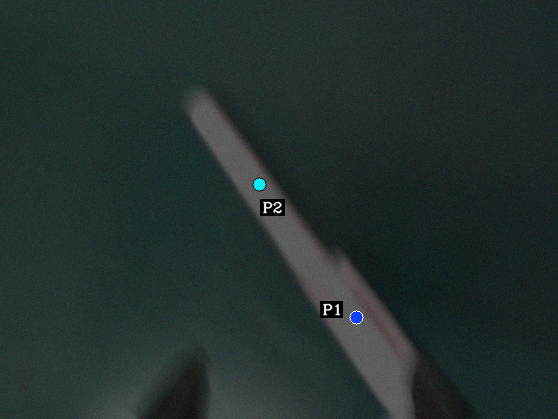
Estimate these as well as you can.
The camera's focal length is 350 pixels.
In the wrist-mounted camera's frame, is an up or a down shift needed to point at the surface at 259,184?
Up.
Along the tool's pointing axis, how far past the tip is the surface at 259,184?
Roughly 5.8 centimeters.
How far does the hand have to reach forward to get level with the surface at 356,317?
Roughly 2.7 centimeters.
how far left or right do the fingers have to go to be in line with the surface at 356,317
Right by 1.9 centimeters.
